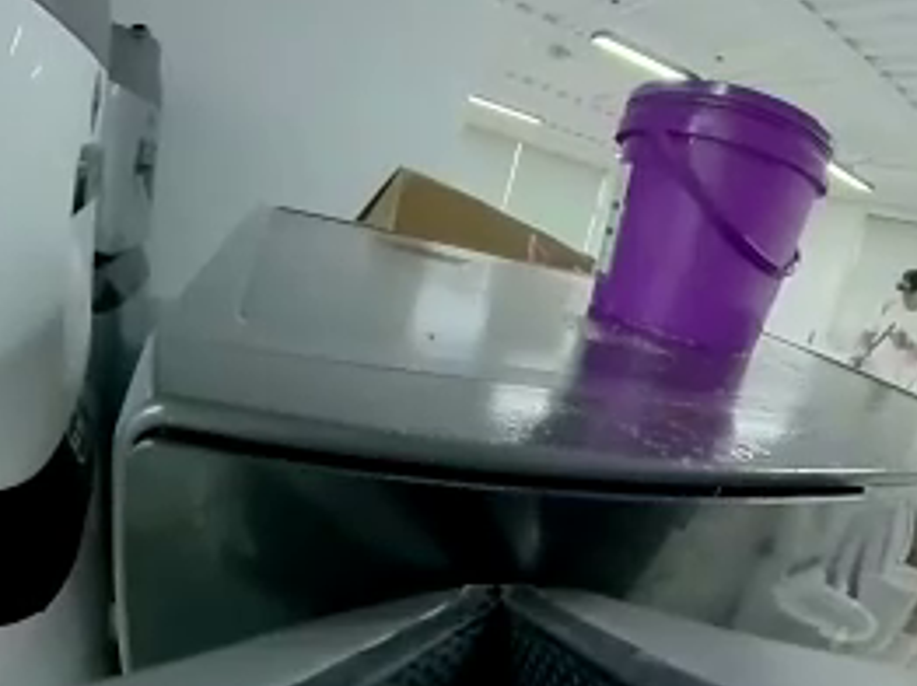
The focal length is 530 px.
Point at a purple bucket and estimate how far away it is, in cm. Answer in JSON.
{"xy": [705, 222], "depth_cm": 33.1}
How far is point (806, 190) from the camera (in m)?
0.33
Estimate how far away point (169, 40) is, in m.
1.13
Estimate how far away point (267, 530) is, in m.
0.09
